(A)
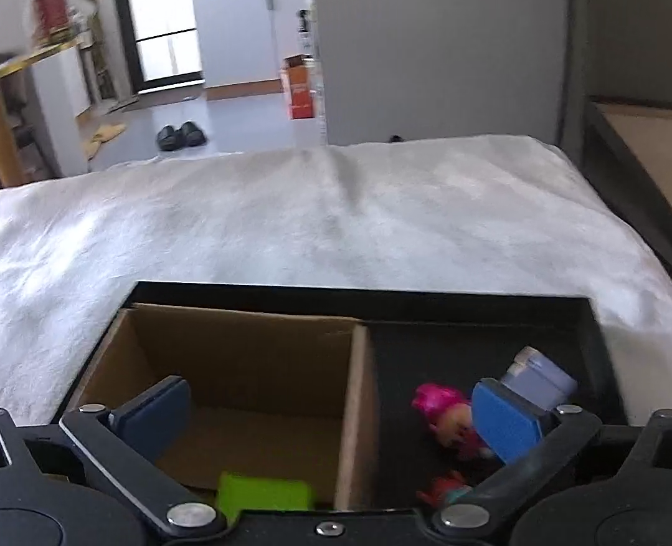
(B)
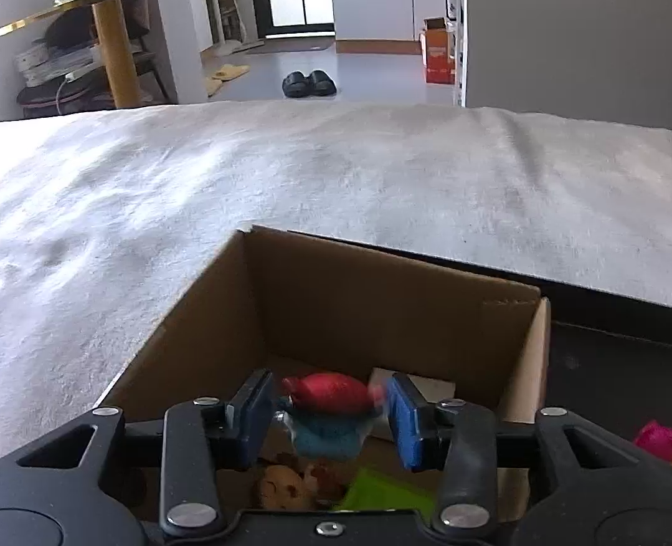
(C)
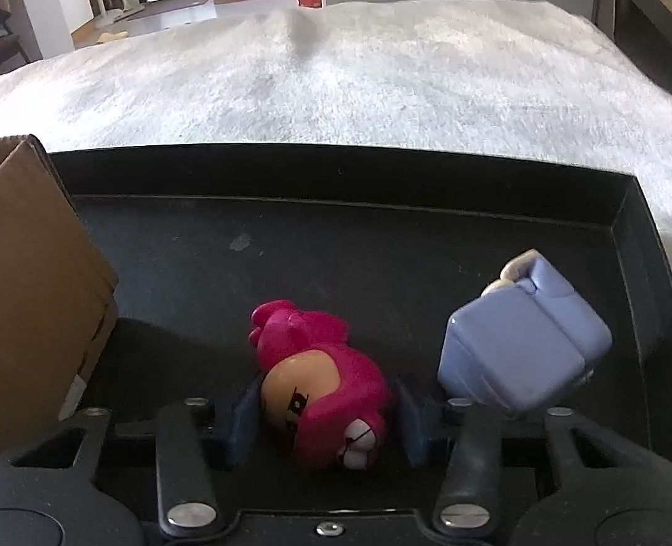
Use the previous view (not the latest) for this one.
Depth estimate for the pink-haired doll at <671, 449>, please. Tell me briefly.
Roughly 7.1 inches.

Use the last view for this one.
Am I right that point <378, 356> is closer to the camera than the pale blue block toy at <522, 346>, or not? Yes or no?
no

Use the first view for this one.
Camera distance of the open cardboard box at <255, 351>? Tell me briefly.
It's 10.8 inches away.

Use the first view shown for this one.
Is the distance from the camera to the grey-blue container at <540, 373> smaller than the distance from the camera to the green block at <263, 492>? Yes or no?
no

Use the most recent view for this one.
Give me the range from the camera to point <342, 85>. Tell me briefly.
About 13.4 inches.

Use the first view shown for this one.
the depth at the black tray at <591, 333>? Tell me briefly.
Approximately 12.7 inches.

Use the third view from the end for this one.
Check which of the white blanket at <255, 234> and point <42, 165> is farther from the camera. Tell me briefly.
My answer is point <42, 165>.

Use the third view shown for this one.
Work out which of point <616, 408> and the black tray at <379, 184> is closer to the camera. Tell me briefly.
Point <616, 408> is closer.

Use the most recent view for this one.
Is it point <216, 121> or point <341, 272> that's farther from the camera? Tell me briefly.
Point <216, 121> is more distant.

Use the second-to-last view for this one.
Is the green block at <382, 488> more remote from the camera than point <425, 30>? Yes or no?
no

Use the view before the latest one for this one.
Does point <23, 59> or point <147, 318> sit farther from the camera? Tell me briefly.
Point <23, 59>, by depth.

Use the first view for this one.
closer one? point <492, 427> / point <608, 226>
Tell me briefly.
Point <492, 427>.

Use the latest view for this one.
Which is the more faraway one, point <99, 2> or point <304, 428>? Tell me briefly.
That's point <99, 2>.

